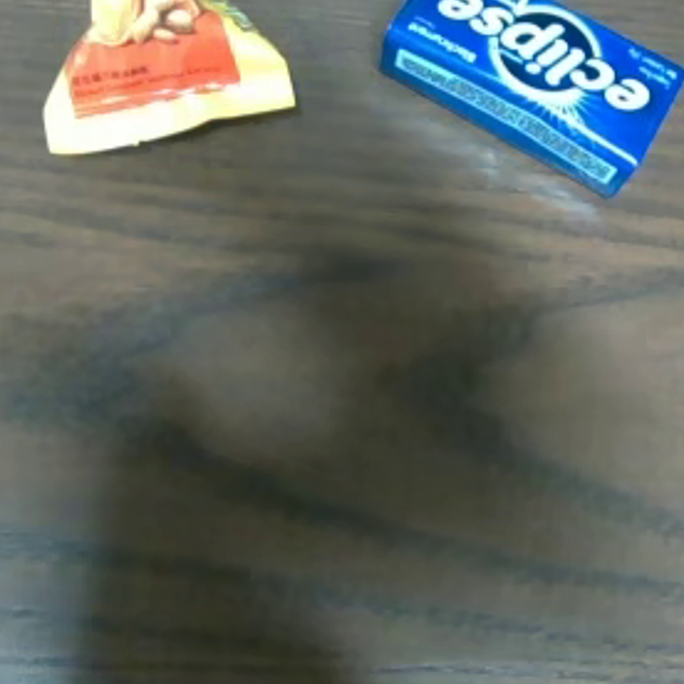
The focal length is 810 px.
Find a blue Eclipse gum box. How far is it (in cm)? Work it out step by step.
Position in the image: (504, 55)
Edge pixels: (406, 1), (656, 138)
Apparent size = √((656 − 406)² + (138 − 1)²) = 285 px
Real size ≈ 7.6 cm
Depth = focal length × real size / apparent size = 810 × 7.6 / 285 = 21.6 cm
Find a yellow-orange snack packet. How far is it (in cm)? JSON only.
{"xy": [172, 68], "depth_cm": 21.0}
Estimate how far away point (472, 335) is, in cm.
20.9
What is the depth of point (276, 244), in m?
0.217
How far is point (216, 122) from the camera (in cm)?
23.0
